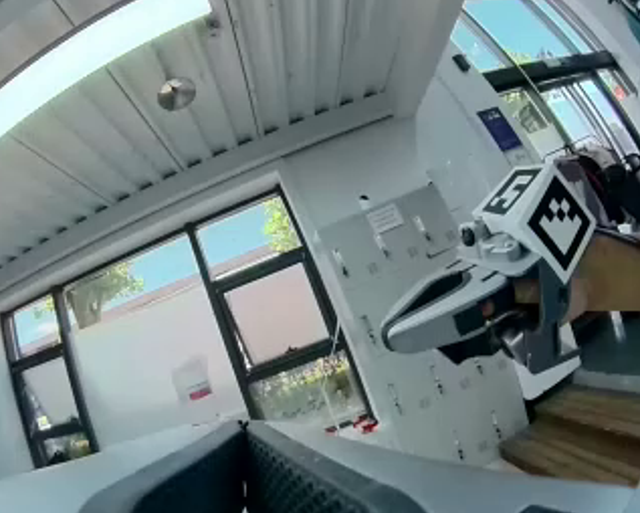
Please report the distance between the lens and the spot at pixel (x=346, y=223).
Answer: 2.41 meters, roughly.
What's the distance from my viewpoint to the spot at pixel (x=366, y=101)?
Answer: Estimated at 3.18 meters.
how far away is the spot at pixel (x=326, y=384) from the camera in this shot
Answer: 2.98 meters or so.
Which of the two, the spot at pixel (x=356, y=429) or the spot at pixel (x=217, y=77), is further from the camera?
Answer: the spot at pixel (x=356, y=429)
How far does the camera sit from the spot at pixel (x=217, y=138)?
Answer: It's about 2.70 meters away.
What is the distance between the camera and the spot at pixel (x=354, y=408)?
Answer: Estimated at 2.93 meters.
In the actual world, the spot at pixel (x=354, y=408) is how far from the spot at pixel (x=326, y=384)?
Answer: Just about 0.38 meters.
